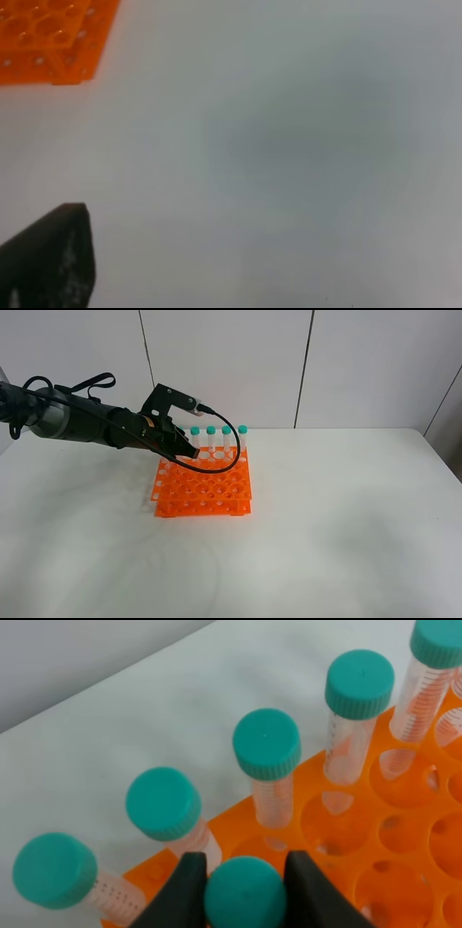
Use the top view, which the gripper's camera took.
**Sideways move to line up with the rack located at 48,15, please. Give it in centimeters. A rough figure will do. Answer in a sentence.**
In the left-right direction, the rack located at 48,15 is displaced from the claw by 20 cm to the left.

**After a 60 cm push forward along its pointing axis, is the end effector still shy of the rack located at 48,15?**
No

